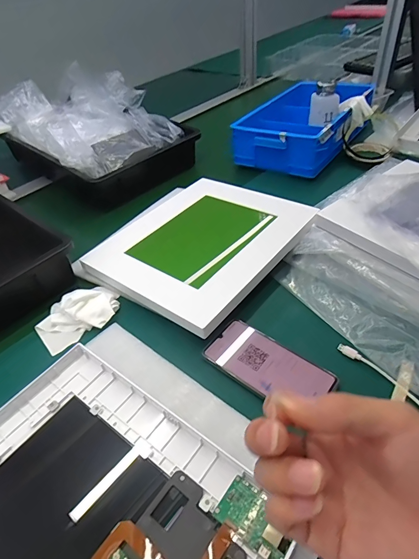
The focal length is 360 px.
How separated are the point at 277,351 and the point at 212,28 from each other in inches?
46.98

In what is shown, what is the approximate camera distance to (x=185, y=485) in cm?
33.1

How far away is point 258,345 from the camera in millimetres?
445

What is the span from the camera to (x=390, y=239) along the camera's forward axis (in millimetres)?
463

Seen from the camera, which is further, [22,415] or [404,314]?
[404,314]

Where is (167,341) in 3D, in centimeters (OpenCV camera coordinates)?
(-5.3, 7.8, 46.0)

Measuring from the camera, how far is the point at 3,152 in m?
0.860

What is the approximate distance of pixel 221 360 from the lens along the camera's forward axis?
0.434 m

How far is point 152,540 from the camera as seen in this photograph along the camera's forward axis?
0.982 feet

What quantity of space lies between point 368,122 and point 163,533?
0.827 m

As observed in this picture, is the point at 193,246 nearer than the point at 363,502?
No

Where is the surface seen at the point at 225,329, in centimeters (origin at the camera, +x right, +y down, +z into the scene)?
(2.1, 6.4, 46.6)

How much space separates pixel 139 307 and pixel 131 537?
10.69 inches

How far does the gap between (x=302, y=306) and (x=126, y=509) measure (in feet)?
2.207

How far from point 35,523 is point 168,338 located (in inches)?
22.73

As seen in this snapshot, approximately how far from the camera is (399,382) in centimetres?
40.3

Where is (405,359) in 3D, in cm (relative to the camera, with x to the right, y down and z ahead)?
(22.6, 9.2, 41.7)

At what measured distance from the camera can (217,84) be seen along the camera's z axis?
1.289m

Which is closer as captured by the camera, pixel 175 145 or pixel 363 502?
pixel 363 502

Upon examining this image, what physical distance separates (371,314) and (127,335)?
31.4 cm

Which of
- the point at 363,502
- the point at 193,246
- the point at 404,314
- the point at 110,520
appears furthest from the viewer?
the point at 110,520

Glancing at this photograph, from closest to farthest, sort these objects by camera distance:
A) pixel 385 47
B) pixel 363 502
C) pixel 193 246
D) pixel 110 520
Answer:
pixel 363 502, pixel 193 246, pixel 110 520, pixel 385 47

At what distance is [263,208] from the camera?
629 millimetres
